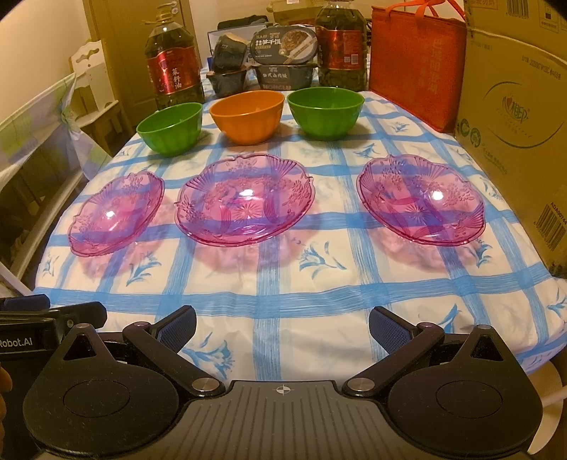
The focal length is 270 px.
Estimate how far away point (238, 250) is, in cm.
31.6
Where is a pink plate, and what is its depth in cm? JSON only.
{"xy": [243, 200], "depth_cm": 37.8}
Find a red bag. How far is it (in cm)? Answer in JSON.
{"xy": [416, 51], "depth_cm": 43.7}
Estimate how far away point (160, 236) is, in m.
0.344
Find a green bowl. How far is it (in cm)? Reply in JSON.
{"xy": [325, 112], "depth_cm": 40.8}
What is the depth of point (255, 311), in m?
0.260
